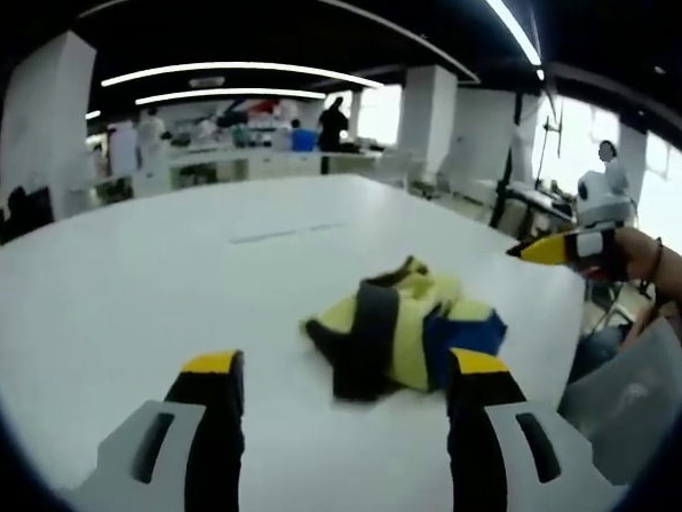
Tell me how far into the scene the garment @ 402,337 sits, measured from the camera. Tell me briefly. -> About 0.214 m.
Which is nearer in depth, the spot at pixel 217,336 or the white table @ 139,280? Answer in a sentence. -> The spot at pixel 217,336 is the nearer one.
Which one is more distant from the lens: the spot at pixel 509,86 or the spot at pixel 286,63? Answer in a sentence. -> The spot at pixel 286,63 is more distant.
